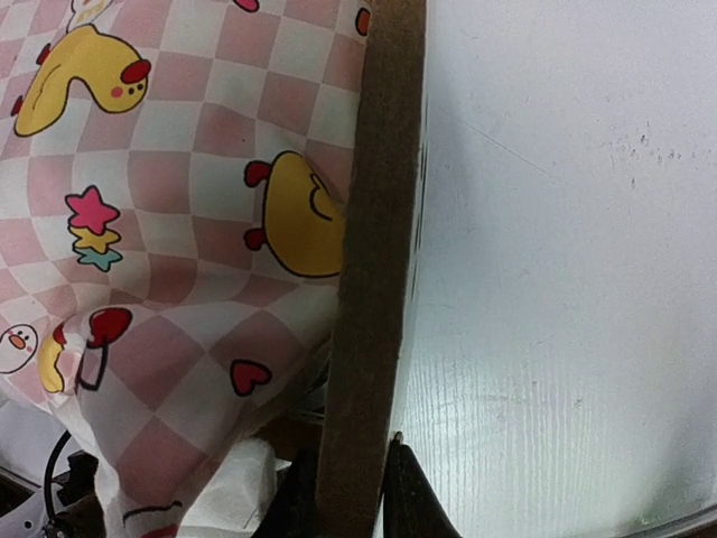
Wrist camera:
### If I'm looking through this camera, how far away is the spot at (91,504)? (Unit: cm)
Around 15.4 centimetres

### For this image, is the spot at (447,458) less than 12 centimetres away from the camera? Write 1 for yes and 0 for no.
0

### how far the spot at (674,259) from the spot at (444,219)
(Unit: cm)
Around 16.6 centimetres

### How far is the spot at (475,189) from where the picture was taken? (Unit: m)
Around 0.227 metres

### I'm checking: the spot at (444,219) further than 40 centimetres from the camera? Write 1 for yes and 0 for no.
0

